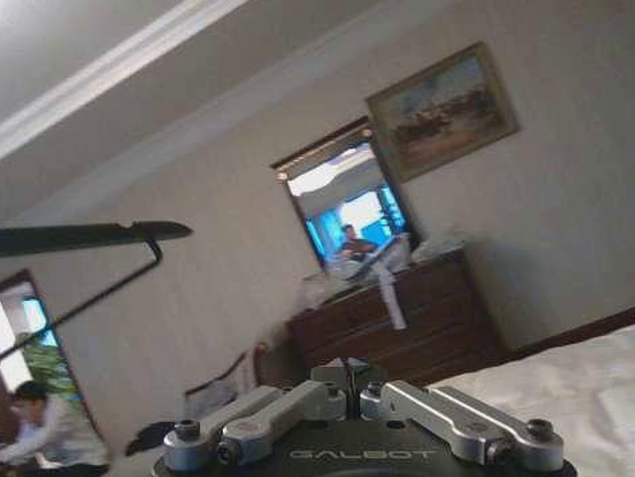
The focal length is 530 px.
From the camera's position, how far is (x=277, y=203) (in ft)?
12.53

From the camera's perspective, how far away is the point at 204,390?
396.1cm

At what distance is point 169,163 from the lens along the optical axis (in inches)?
157.95

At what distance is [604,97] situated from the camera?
3.22 meters

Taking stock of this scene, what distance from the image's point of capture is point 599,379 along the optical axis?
1216mm

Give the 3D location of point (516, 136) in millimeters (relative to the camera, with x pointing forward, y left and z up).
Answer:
(3363, -1269, 651)

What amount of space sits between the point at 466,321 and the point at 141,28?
241.8 cm

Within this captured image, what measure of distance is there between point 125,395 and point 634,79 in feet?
14.16

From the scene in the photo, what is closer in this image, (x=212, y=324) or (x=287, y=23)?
(x=287, y=23)

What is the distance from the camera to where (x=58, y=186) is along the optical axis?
4100mm

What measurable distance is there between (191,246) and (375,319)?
5.251 feet

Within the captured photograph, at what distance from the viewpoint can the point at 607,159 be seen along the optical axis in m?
3.23

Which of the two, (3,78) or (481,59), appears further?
(481,59)

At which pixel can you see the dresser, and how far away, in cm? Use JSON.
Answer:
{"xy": [392, 317], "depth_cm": 307.9}

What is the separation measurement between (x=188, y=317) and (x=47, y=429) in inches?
47.75

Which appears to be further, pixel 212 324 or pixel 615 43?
pixel 212 324

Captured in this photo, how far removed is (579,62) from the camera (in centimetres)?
323.8

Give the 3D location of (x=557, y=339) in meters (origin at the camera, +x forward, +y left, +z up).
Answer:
(3.364, -1.554, -0.653)
